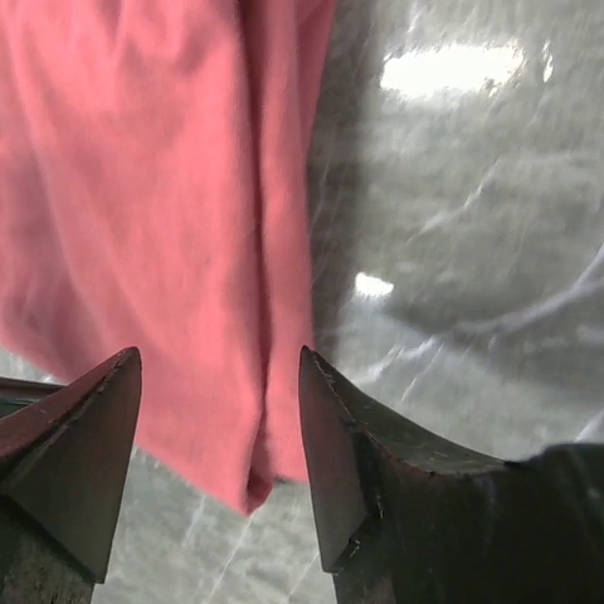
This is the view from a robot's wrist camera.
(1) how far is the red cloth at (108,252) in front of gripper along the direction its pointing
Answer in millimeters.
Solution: 84 mm.
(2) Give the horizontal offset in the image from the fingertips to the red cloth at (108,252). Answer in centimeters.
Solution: Left: 5.5 cm.
